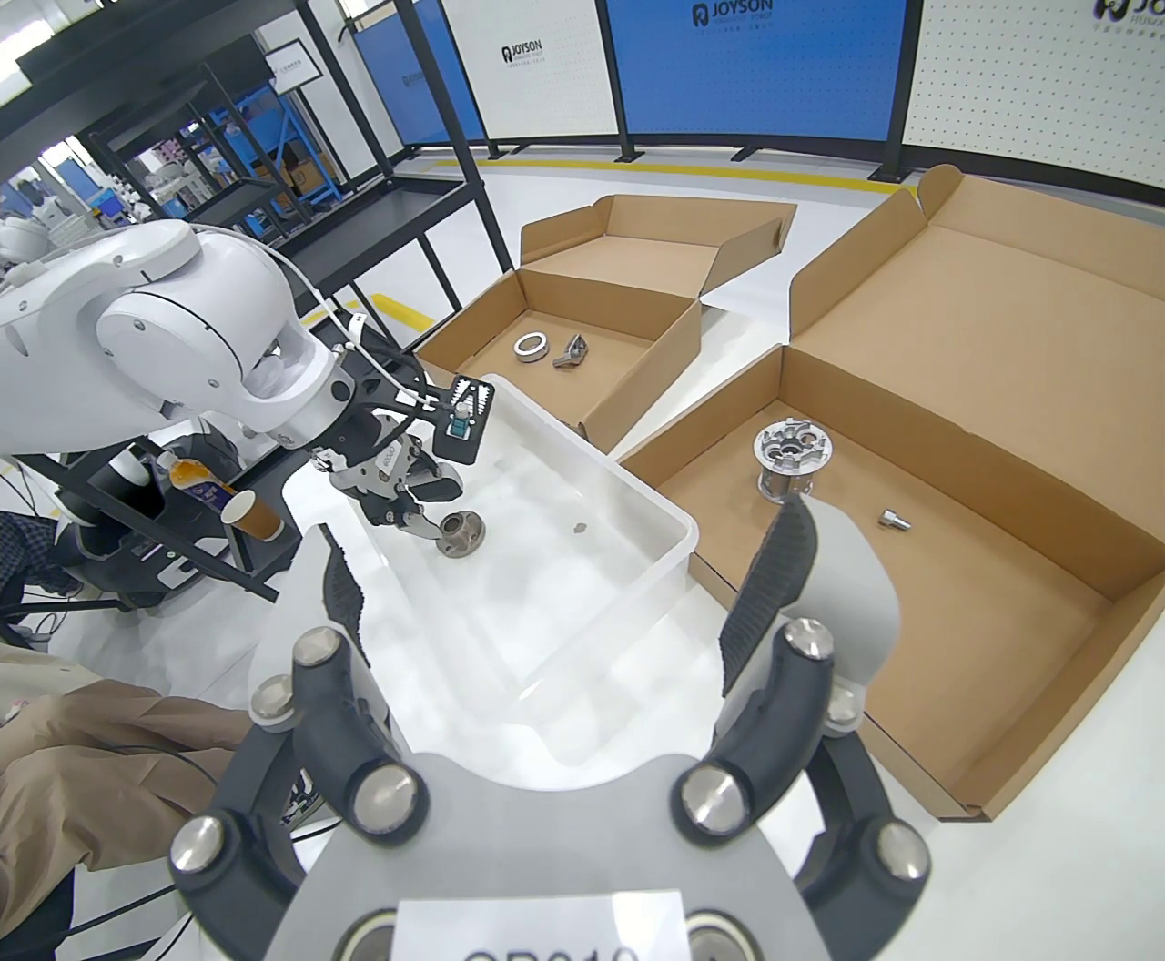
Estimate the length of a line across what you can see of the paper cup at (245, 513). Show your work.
True span: about 11.4 cm
Edge pixels: (231, 499), (271, 539)
Apparent span = sqrt((271 - 231)^2 + (539 - 499)^2) = 57 px
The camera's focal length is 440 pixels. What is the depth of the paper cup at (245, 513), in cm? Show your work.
Depth = focal length * true span / apparent span = 440 * 11.4 / 57 = 88.0 cm
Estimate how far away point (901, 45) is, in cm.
126.7
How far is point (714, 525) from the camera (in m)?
0.39
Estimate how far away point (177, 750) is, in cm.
79.3
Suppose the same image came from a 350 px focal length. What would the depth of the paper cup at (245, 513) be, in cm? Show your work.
Depth = focal length * true span / apparent span = 350 * 11.4 / 57 = 70.0 cm
